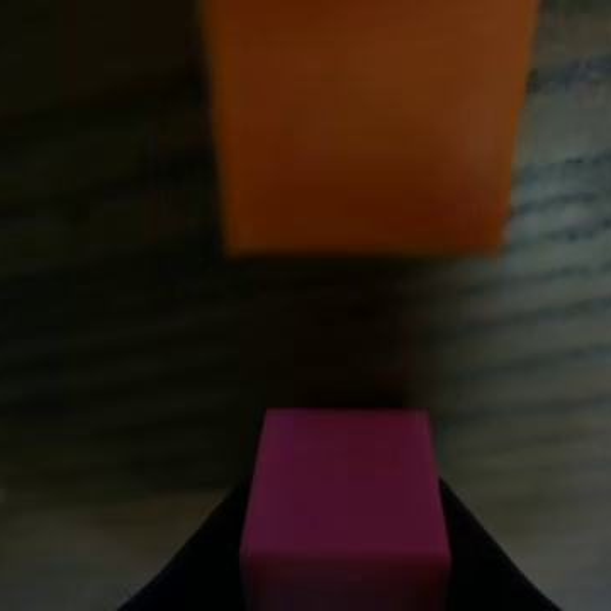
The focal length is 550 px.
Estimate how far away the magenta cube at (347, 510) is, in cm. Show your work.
Real size ≈ 2.7 cm
Opposite edges: (246, 510), (442, 510)
Size in pixels = 442 - 246 = 196 px
Distance from the camera = focal length × real size / size in pixels = 550 × 2.7 / 196 = 7.6 cm
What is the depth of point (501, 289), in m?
0.084
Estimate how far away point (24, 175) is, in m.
0.074
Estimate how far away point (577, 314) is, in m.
0.086
